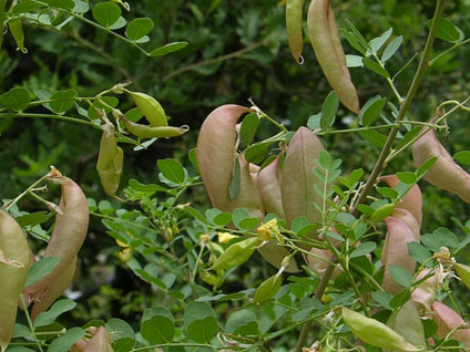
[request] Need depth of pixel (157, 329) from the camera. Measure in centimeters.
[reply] about 77.0 cm
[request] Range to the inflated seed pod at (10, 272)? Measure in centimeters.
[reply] about 72.4 cm
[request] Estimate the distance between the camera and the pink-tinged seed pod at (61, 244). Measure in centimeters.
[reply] about 77.1 cm
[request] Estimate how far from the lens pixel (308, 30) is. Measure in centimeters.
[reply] about 77.9 cm
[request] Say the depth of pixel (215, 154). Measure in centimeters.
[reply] about 79.2 cm
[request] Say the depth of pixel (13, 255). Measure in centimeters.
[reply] about 72.9 cm
